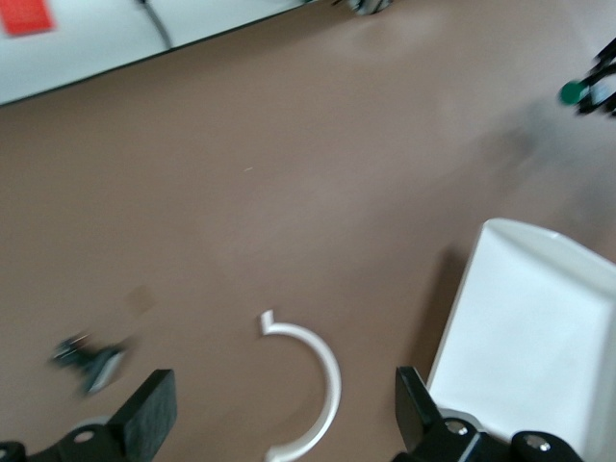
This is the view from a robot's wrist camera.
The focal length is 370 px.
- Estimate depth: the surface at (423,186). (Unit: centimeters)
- Roughly 58.8 cm
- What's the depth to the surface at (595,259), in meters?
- Roughly 0.549 m
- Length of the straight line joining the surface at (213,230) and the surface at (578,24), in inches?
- Roughly 33.5 in
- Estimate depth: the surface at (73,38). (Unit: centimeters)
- Roughly 45.9 cm
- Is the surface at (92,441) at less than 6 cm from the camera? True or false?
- False
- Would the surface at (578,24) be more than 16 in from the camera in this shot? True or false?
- True
